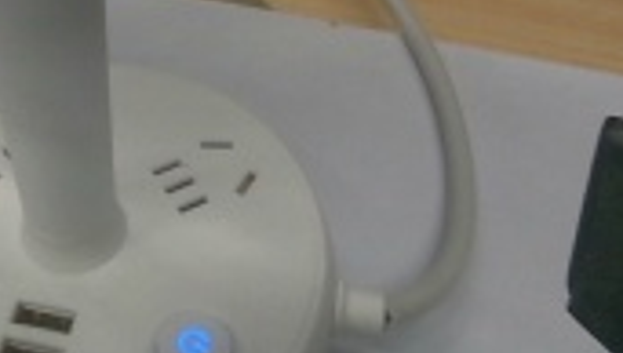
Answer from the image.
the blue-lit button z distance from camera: 6 inches
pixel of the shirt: can't see any shirt
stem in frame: yep
